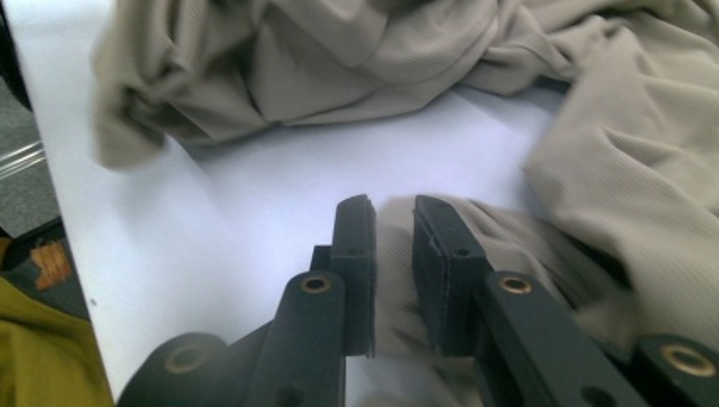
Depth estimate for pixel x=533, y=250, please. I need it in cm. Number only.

11.4

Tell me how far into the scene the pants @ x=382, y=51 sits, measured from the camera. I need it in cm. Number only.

15.4

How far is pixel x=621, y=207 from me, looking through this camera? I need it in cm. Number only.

9.6

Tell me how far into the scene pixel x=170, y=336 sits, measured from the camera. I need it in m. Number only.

0.131

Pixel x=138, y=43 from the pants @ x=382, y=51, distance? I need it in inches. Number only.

3.5

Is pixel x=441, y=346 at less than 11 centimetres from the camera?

Yes

